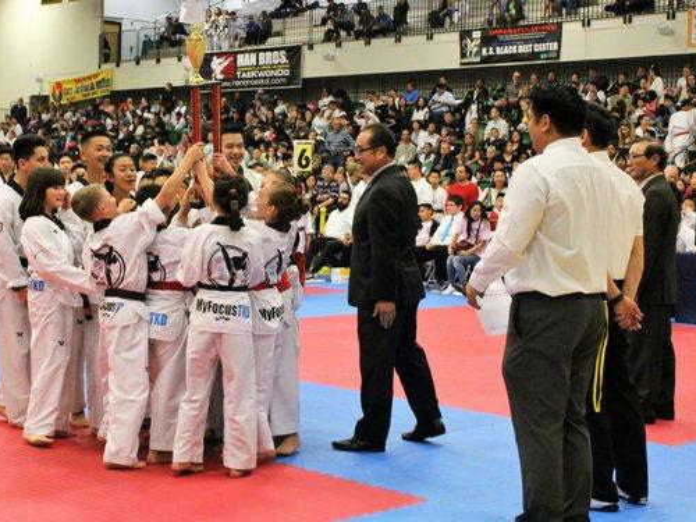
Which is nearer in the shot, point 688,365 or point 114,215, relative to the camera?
point 114,215

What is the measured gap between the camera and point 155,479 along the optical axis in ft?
20.4

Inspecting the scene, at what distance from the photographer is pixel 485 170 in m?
21.1

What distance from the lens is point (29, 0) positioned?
38.8m

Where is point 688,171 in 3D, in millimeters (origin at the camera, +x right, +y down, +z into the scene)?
(5944, -1556, 19204)

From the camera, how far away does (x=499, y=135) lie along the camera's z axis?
22342mm

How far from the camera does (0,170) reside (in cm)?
1144

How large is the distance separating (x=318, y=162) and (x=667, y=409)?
1617 cm

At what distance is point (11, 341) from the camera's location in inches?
292

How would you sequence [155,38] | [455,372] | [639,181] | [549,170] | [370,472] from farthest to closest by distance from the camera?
[155,38], [455,372], [639,181], [370,472], [549,170]

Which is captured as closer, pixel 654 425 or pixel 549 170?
pixel 549 170

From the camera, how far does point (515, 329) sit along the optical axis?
4.82 m

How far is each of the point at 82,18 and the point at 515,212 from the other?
3496cm

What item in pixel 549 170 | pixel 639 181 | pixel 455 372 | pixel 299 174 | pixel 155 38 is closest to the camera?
pixel 549 170

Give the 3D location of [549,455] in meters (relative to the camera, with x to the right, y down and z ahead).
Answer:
(0.87, 0.84, 4.74)

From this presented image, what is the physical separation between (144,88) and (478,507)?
30845 millimetres

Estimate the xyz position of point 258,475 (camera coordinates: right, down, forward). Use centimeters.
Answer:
(-52, 125, 634)

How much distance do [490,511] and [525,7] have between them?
22.1 metres

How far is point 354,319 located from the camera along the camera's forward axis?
1371 cm

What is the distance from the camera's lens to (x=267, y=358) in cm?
662

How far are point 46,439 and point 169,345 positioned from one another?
45.0 inches

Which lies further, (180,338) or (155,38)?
(155,38)

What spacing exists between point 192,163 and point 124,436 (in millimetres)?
1656
